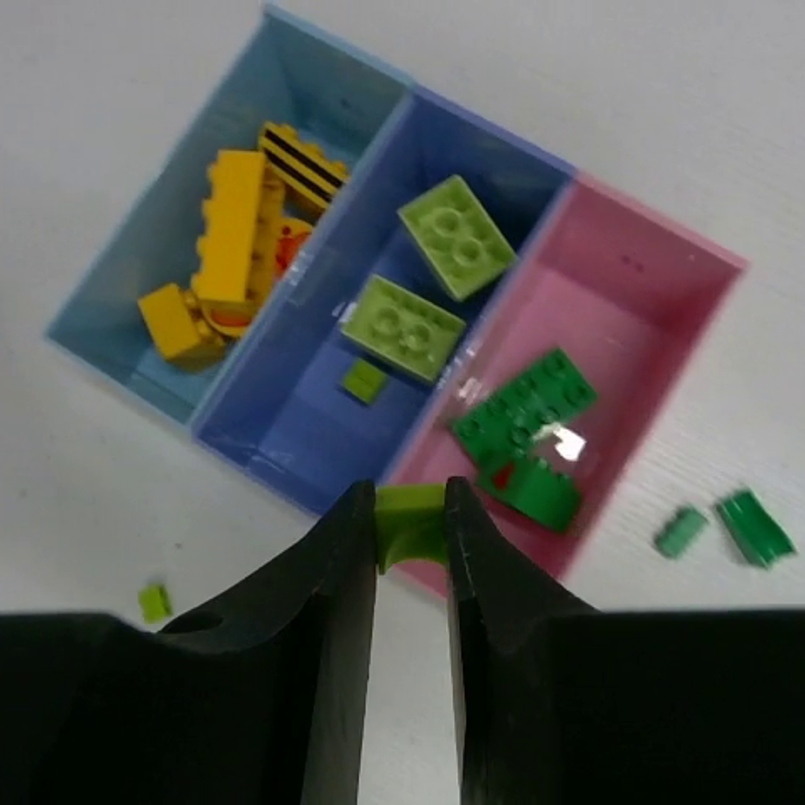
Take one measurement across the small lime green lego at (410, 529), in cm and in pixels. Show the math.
Physical span ≈ 1.6 cm
Opposite edges: (410, 485), (410, 560)
Apparent span = 560 - 485 = 75 px
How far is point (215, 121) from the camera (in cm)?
28.2
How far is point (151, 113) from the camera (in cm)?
35.2
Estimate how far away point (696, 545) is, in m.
0.305
